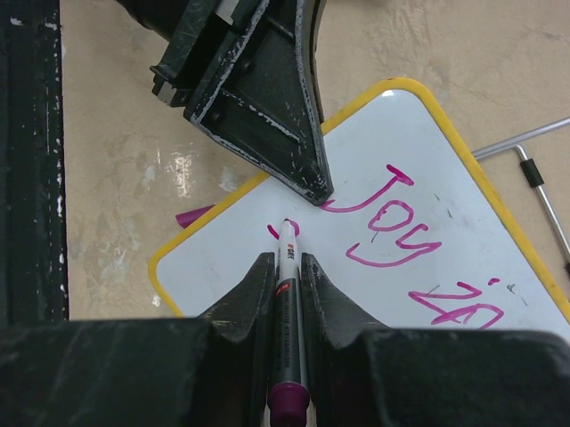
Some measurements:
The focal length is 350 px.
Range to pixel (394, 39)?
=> 33.7cm.
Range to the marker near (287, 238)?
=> 17.2cm.
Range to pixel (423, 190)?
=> 17.4cm.
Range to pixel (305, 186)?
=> 18.5cm.
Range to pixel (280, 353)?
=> 8.9cm.
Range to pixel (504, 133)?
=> 32.6cm.
